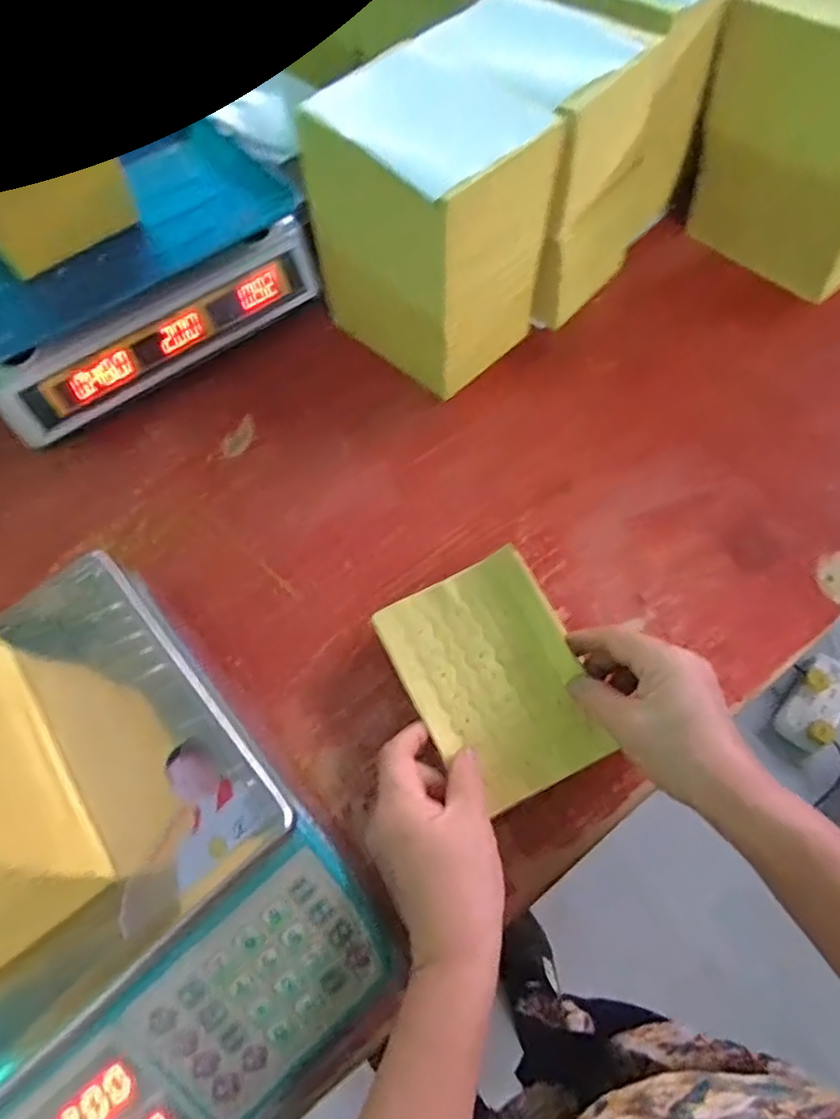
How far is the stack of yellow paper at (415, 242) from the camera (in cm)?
52.0
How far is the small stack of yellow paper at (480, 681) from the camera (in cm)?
42.4
